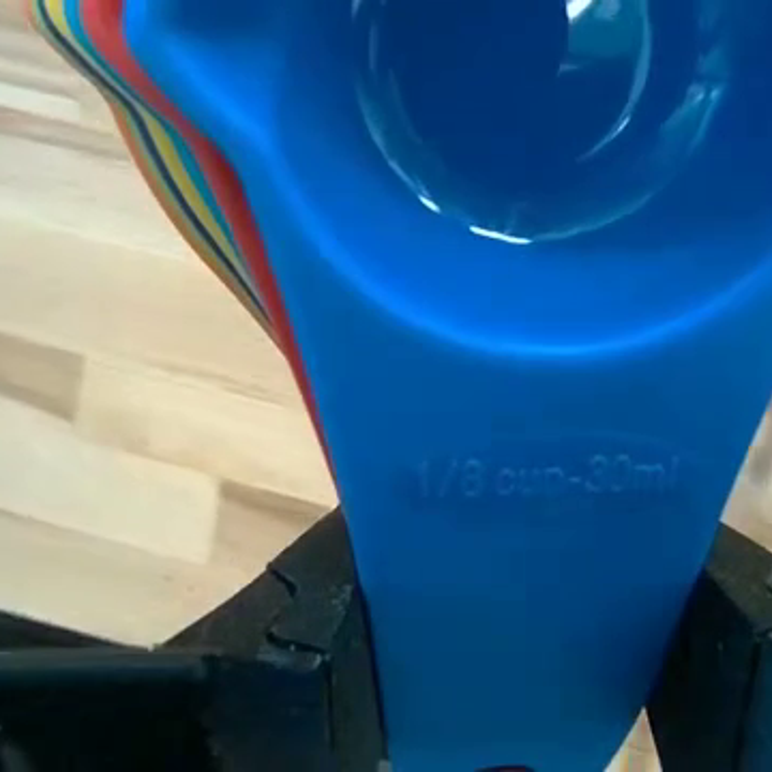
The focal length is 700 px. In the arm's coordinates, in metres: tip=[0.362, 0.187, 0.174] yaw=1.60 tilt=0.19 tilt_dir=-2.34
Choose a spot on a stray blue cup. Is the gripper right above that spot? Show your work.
Stray blue cup: at (558, 181)
Where the gripper would land: (503, 507)
Error right in the picture ≈ 0.005 m
Error up in the picture ≈ 0.047 m
Picture right, in the arm's axes = (cos(yaw), sin(yaw)) = (cos(1.60), sin(1.60)) = (-0.029, 1.000)
Picture up, in the arm's axes = (-sin(yaw), cos(yaw)) = (-1.000, -0.029)
Move = error right × picture right + error up × picture up = 0.005 × (-0.029, 1.000) + 0.047 × (-1.000, -0.029) = (-0.047, 0.004) m
Target = tip + move = (0.362, 0.187) + (-0.047, 0.004) = (0.315, 0.191) m
Distance to move = √((-0.047)² + 0.004²) = 0.047 m
Lined up (within 0.02 m)? 0.047 ≥ 0.02, so no
